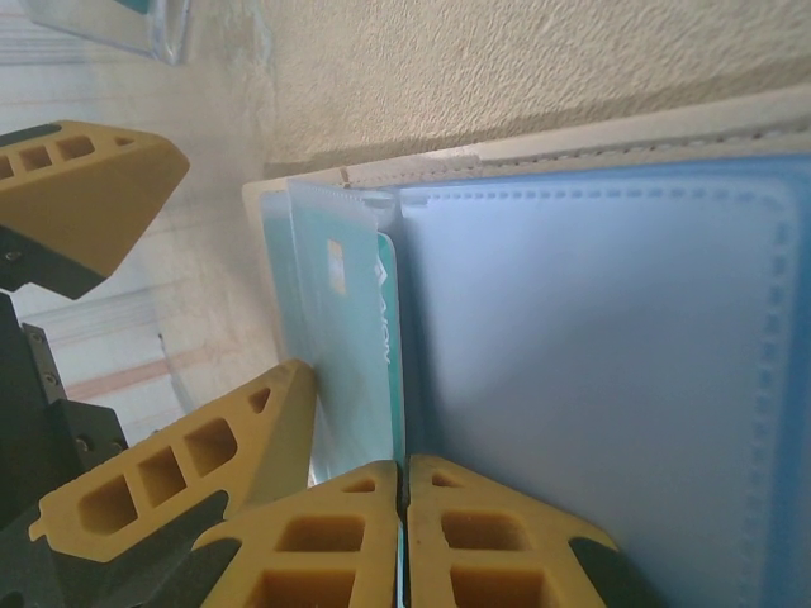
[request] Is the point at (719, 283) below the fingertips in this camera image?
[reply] no
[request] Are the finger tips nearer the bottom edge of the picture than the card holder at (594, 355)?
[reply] yes
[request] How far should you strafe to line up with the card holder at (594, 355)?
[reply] 0.022 meters right
